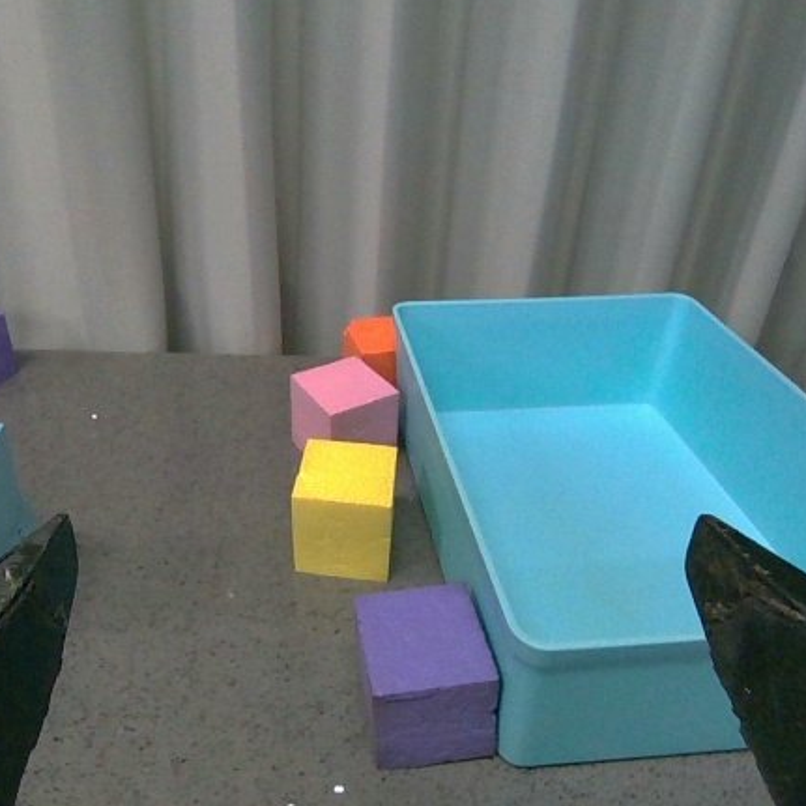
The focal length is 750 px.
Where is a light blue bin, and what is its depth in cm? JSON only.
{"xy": [576, 425], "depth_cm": 60.7}
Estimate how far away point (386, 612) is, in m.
0.369
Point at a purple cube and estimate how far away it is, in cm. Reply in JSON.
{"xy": [431, 677], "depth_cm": 33.6}
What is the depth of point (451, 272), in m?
0.732
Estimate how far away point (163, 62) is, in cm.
61.7
